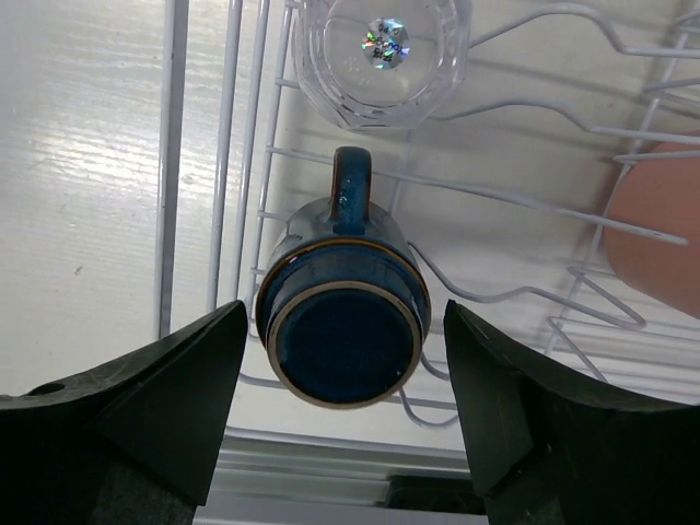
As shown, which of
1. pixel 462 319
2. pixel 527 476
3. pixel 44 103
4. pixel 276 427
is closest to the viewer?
pixel 527 476

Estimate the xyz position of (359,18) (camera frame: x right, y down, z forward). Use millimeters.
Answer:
(0, -65, 114)

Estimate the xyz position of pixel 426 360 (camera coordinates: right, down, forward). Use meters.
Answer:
(0.043, 0.064, 0.275)

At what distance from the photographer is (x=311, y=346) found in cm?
13.8

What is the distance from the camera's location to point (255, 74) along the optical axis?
0.20 metres

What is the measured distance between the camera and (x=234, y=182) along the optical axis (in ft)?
0.73

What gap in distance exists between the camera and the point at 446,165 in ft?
0.74

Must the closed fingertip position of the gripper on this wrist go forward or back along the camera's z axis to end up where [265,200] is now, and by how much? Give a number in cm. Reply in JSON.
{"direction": "forward", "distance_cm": 7.6}

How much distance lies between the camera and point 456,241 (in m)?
0.24

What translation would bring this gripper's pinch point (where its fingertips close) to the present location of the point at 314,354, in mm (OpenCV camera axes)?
(-9, 12, -10)

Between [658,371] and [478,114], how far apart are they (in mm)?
223

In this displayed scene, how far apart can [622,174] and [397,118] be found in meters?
0.16

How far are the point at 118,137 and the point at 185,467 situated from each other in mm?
172

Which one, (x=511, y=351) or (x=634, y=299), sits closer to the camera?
(x=511, y=351)

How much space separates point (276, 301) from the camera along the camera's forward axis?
0.454 feet

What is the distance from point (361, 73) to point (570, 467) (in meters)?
0.10

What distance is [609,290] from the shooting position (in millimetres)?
261

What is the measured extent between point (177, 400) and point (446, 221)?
17.5 cm

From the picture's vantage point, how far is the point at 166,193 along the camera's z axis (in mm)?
221

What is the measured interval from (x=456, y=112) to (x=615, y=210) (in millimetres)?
91

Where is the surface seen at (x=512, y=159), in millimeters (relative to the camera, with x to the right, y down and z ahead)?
(81, -53, 225)

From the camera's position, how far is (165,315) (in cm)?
25.0

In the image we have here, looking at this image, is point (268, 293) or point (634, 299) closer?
point (268, 293)

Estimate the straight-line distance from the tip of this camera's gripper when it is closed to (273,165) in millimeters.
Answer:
104

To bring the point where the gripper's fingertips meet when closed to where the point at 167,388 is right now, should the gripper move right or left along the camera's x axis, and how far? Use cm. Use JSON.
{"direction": "left", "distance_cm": 3.6}

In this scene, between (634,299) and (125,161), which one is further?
(634,299)

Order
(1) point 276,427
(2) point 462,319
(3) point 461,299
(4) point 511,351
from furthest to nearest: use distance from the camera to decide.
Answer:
(1) point 276,427
(3) point 461,299
(2) point 462,319
(4) point 511,351
